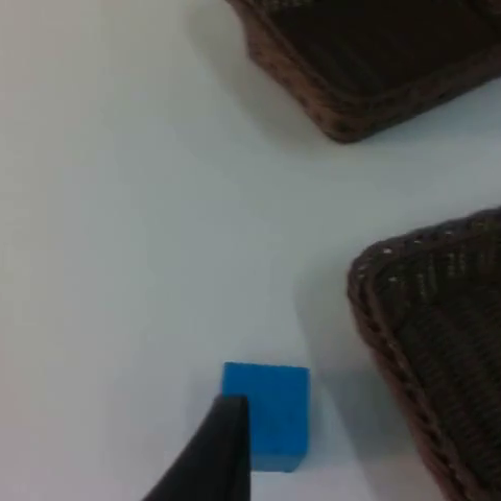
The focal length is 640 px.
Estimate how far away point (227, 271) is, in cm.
44.5
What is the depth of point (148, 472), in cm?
37.2
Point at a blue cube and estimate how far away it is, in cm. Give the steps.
Location: (277, 391)
Opposite edges: (264, 470), (266, 365)
Apparent size = sqrt((266 - 264)^2 + (470 - 365)^2) = 105 px
Actual size: about 6.0 cm
Distance from the camera = focal length * actual size / apparent size = 640 * 6.0 / 105 = 36.6 cm
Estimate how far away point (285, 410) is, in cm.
35.1
